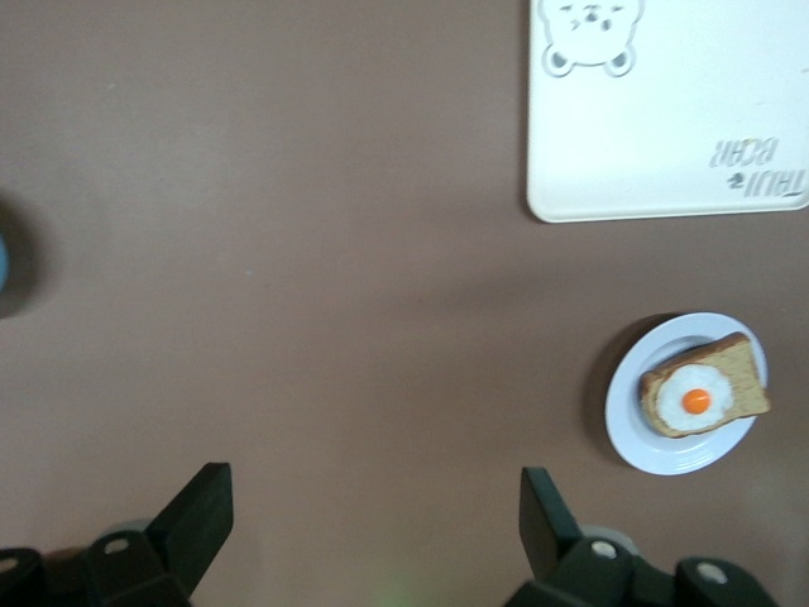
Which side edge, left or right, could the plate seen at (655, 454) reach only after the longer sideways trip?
Left.
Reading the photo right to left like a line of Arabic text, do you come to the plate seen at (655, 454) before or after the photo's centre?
Before.
